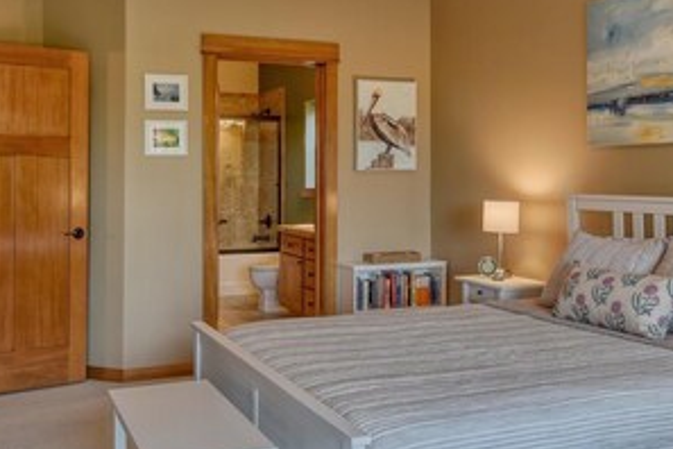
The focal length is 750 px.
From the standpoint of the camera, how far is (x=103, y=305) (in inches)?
186

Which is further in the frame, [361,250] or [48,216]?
[361,250]

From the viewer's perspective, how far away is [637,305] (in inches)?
119

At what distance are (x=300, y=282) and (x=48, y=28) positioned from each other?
9.93 feet

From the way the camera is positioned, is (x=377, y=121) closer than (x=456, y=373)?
No

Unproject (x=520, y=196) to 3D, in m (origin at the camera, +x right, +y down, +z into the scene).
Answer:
(1.13, -0.18, 4.69)

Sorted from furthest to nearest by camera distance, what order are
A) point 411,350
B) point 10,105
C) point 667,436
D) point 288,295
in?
point 288,295
point 10,105
point 411,350
point 667,436

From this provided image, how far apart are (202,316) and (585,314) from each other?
2543 millimetres

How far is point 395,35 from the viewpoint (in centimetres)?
539

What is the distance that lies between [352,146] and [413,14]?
1095 mm

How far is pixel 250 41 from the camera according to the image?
4916 mm

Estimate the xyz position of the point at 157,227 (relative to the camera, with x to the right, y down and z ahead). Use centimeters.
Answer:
(-115, 2, 476)

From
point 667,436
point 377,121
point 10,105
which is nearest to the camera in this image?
point 667,436

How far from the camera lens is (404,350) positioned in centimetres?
282

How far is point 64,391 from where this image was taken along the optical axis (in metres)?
4.50

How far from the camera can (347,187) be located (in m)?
5.30

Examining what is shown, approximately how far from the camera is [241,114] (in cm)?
836

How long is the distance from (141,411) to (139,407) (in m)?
0.06

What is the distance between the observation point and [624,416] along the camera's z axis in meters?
2.27

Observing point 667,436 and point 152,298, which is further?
point 152,298

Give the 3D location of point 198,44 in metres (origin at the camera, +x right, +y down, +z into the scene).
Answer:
(-0.90, -1.18, 4.79)

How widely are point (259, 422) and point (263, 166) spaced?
602 cm

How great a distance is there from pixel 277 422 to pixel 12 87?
295cm
